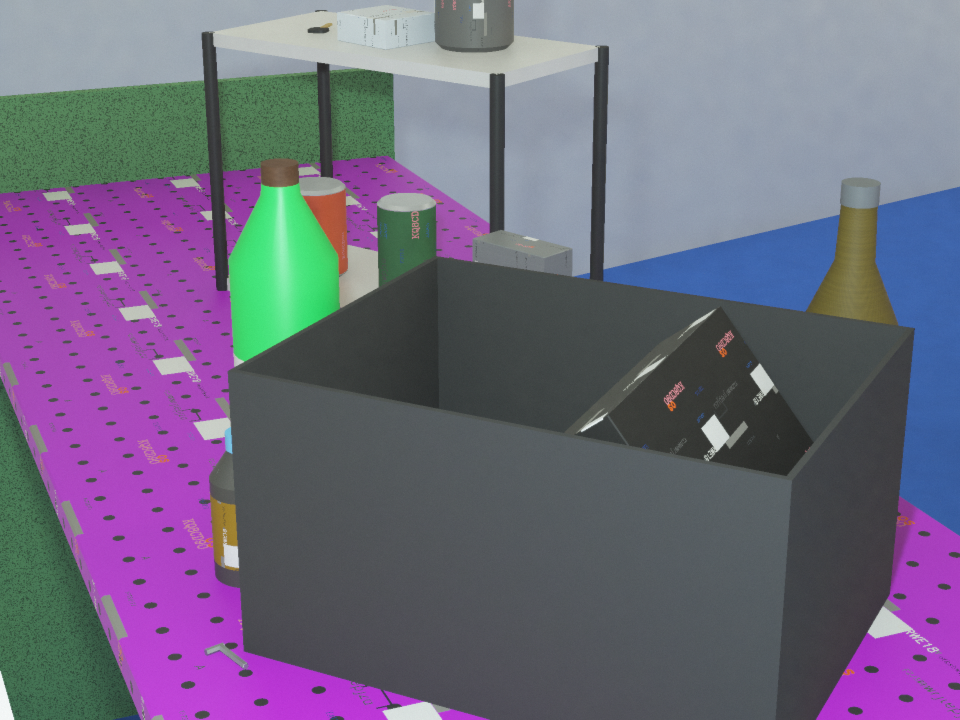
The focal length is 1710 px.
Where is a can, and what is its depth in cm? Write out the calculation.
Location: (404, 233)
Opposite edges: (378, 240), (435, 238)
Span in the image = √((435 - 378)² + (240 - 238)²) = 57 px
Actual span ≈ 6.3 cm
Depth = focal length · actual span / span in the image = 1710 · 6.3 / 57 = 189.0 cm
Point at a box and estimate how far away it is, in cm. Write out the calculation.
Location: (386, 27)
Opposite edges: (337, 27), (434, 27)
Span in the image = 434 - 337 = 97 px
Actual span ≈ 10.7 cm
Depth = focal length · actual span / span in the image = 1710 · 10.7 / 97 = 188.6 cm
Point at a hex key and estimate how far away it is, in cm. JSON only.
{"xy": [228, 653], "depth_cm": 123.9}
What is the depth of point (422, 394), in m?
1.431
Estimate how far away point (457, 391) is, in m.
1.449
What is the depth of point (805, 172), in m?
5.496
